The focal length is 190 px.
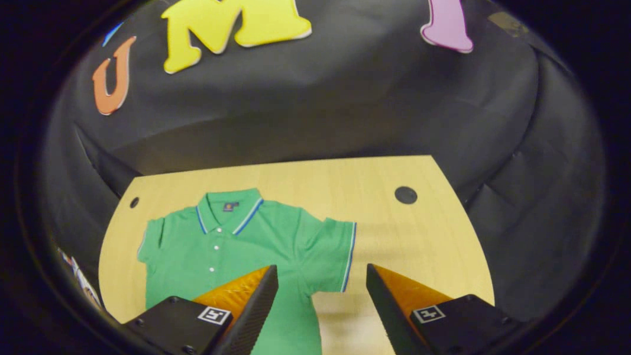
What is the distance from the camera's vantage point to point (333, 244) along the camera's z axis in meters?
0.327

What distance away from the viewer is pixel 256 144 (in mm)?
464

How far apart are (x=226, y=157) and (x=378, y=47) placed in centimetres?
48.7

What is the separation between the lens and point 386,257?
0.293 m

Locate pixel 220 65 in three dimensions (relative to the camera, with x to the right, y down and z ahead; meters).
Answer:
(-0.198, -0.266, 0.293)

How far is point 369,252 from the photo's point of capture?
305 millimetres

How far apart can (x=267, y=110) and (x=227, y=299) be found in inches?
15.58

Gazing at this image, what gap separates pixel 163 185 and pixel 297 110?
1.731 ft

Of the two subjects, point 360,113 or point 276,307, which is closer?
point 276,307

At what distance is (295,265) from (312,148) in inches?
12.54

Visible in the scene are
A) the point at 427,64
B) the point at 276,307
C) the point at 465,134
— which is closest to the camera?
the point at 276,307

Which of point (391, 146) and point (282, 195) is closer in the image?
point (282, 195)

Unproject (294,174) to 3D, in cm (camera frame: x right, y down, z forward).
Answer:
(-5.4, -0.9, 48.0)

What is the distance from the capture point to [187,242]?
0.332 metres

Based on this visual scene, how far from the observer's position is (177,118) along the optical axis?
0.375 meters

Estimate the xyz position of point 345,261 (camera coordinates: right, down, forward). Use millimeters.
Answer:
(51, 166, 297)

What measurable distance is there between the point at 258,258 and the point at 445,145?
558 mm

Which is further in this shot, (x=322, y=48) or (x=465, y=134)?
(x=465, y=134)

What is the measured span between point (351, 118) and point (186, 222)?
48.5 centimetres

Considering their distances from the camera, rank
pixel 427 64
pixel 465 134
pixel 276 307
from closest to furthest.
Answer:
pixel 276 307 < pixel 427 64 < pixel 465 134

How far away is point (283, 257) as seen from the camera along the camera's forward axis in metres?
0.312

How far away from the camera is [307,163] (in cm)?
50.9

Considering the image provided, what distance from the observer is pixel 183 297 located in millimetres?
226
